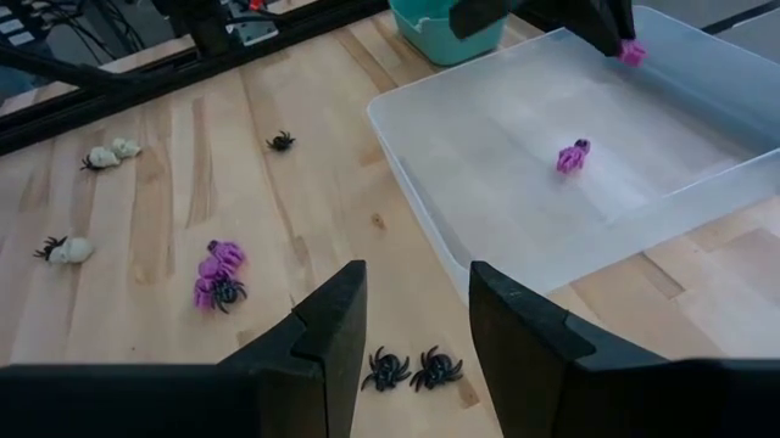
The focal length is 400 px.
Operator: To set a cup down as far from the purple skeleton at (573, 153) as possible, which side of the image should it go on, left or right?
1. left
2. right
Robot: 1.
Operator: In a vertically flipped version of this photo, is the tiny black plastic spider at (53, 243) on the right or left?
1. left
2. right
Robot: 1.
Operator: If you swept your eyes up from the bottom edge of the picture, which of the tiny black plastic spider at (53, 243) or the purple skeleton would you come to first?
1. the tiny black plastic spider
2. the purple skeleton
Robot: 1.
Operator: Reading the objects left to right like words in a sentence, does the small spider at (226, 286) come before or after the purple skeleton?
1. after
2. before
Robot: 2.
Operator: Treating the picture as a map oriented with north at the top, which is further south: the small spider at (226, 286) or the purple skeleton?
1. the small spider
2. the purple skeleton
Robot: 1.
Operator: Does the small spider at (226, 286) come after or before the image centre in a left-to-right scan?
1. after
2. before
Robot: 2.
